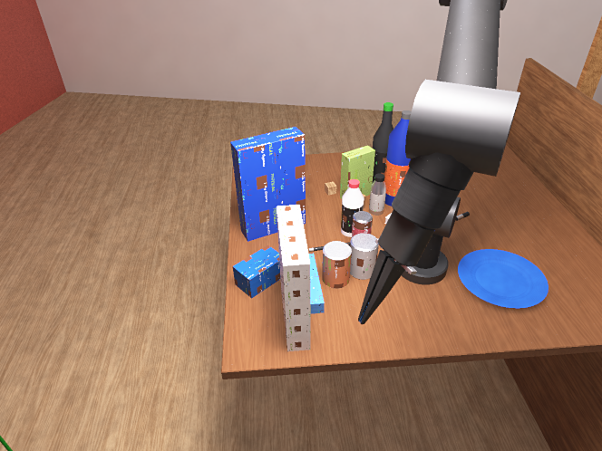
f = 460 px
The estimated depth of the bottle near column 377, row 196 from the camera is one hundred forty-five centimetres.
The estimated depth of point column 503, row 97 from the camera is fifty-five centimetres.
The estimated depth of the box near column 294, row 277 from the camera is ninety-three centimetres.
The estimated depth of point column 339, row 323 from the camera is one hundred fourteen centimetres.
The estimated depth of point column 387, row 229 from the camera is sixty-six centimetres.
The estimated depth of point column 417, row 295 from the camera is one hundred twenty-two centimetres.
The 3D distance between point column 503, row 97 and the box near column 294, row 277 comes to fifty-three centimetres.
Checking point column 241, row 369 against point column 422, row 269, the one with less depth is point column 241, row 369.
